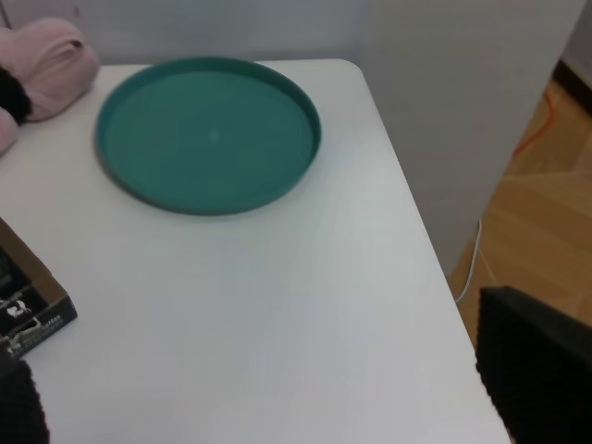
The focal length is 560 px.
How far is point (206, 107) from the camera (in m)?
0.530
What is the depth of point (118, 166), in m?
0.468
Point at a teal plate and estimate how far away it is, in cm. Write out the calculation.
Position in the image: (208, 134)
Opposite edges: (94, 136), (321, 136)
Size in the image = 321 − 94 = 227 px
Real size ≈ 19.7 cm
Depth = focal length × real size / size in the image = 560 × 19.7 / 227 = 48.6 cm
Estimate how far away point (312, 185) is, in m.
0.484
